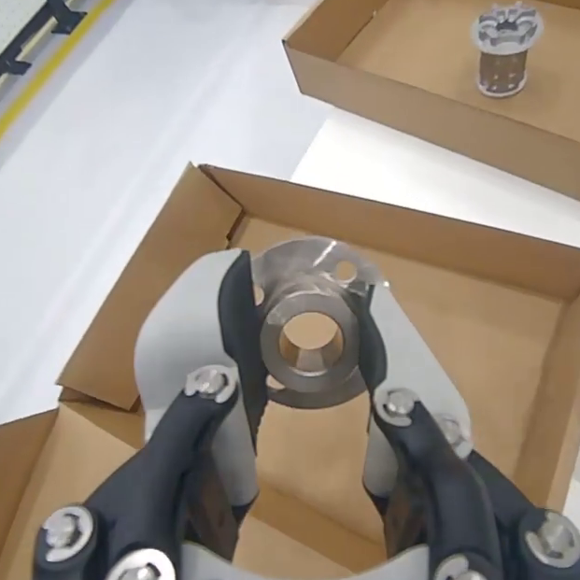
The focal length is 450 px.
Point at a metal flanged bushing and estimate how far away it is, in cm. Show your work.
Location: (301, 276)
Edges: (312, 237), (330, 406)
Span in pixels = √((330 - 312)² + (406 - 237)²) = 170 px
Real span ≈ 5.3 cm
Depth = focal length · real span / span in pixels = 450 · 5.3 / 170 = 14.0 cm
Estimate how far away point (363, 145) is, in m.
0.412
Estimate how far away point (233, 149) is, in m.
1.188
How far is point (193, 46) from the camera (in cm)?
138.6
